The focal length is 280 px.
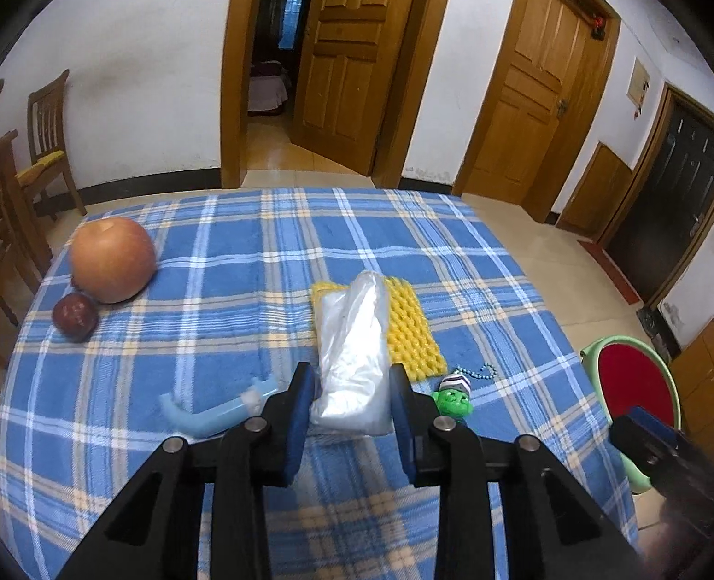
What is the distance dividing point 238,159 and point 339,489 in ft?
4.991

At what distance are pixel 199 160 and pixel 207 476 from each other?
5.135 ft

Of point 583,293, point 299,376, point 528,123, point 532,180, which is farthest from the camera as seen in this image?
point 532,180

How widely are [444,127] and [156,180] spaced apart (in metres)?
1.605

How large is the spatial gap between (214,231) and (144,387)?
0.534 ft

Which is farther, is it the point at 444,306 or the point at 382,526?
the point at 444,306

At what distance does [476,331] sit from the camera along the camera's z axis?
0.711 ft

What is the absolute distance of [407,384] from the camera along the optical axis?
102mm

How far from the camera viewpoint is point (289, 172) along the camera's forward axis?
162.1cm

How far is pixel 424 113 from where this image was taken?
1.232 m

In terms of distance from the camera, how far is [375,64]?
124.2 centimetres

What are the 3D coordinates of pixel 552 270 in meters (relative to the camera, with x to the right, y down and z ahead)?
(1.199, -0.130, 1.437)

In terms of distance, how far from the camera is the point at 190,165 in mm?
1206

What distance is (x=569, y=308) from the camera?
3.970ft

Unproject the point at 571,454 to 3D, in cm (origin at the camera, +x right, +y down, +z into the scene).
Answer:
(17.0, 12.7, 14.6)

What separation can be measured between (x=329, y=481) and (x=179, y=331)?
0.140 meters

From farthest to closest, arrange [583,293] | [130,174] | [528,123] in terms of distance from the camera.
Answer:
[528,123] > [583,293] > [130,174]

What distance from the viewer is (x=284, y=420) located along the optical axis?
0.080m

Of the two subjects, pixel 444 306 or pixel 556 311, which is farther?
pixel 556 311

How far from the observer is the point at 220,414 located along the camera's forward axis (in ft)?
0.412

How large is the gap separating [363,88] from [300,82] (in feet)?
1.975

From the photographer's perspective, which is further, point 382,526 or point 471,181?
point 471,181

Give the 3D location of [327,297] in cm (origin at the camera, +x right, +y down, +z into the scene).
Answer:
(-1.4, 0.4, 13.4)
